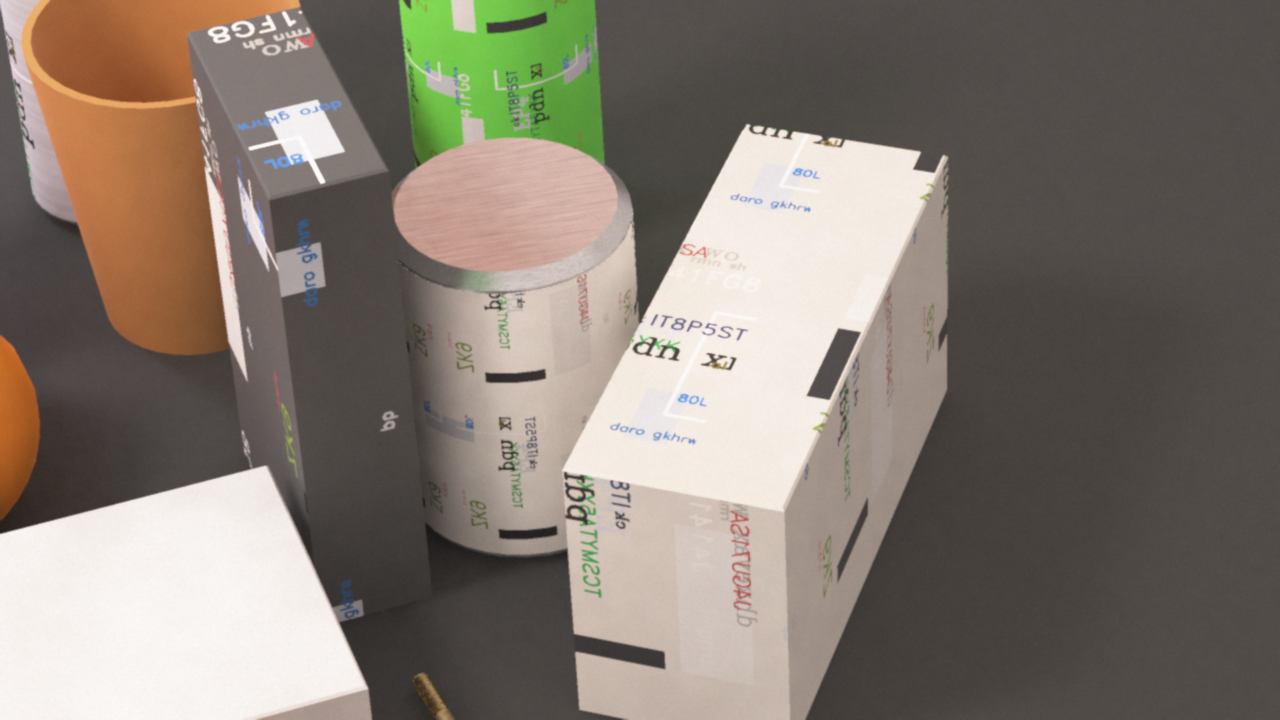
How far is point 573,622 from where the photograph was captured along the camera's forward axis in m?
1.16

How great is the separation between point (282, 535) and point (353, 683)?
0.07 metres

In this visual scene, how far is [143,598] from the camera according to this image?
1154 mm

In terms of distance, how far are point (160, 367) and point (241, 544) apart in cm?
15.7

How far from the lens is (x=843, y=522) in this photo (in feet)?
3.86

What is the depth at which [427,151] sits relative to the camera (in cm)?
132.6

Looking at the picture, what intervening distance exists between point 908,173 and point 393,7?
0.31m

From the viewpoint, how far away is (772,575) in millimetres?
1120

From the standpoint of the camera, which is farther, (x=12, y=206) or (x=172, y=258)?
(x=12, y=206)

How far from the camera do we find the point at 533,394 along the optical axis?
3.897 ft

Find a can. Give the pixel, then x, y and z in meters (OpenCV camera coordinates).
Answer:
[510,330], at (-0.037, -0.009, 1.172)

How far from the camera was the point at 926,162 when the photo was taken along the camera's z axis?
1.23 metres

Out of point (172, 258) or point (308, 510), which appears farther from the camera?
point (172, 258)

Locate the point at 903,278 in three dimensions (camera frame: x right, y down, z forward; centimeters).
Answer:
(7.8, -2.4, 119.7)

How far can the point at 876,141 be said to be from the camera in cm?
139.3

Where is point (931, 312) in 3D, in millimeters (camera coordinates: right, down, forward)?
(90, -15, 1243)

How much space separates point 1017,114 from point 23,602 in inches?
16.65

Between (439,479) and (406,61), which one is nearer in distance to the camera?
(439,479)
